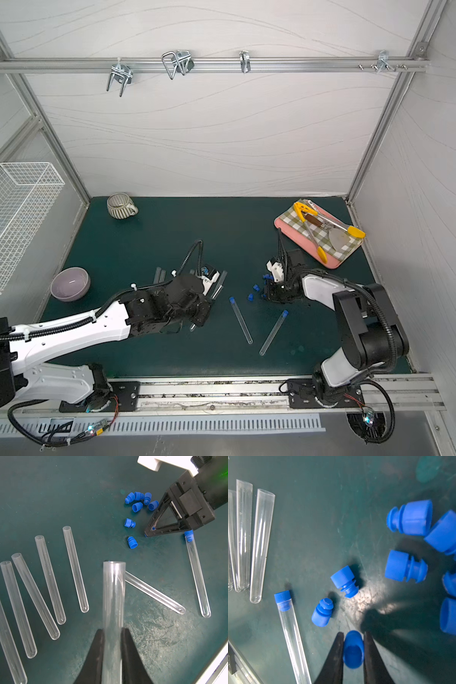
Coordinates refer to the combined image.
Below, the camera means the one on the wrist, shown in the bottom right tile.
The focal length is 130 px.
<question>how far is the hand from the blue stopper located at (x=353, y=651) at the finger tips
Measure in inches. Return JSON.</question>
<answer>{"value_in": 0.6}</answer>
